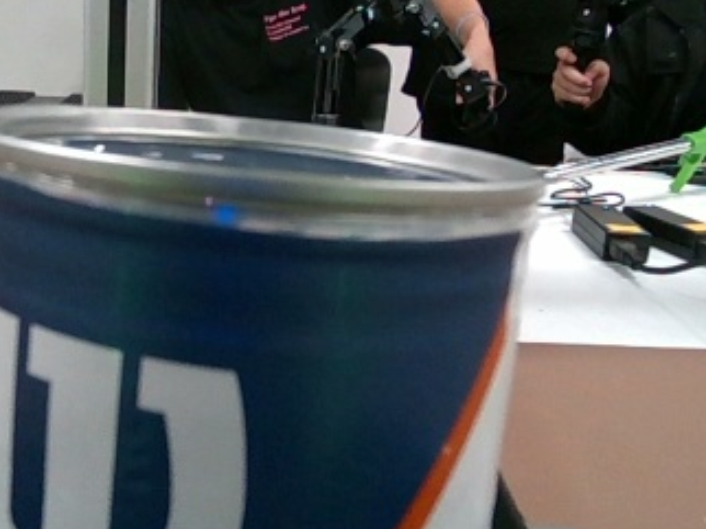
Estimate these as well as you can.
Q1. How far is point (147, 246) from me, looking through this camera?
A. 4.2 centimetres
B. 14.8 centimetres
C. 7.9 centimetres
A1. C.

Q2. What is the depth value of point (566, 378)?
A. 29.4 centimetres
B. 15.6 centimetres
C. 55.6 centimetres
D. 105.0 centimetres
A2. C.

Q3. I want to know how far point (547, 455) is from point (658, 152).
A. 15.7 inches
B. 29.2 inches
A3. B.

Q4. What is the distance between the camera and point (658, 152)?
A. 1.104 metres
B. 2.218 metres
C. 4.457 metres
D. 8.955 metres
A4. A.

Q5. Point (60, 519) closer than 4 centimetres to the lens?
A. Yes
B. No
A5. B.

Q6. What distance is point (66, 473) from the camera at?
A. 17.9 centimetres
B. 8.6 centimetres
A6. B.

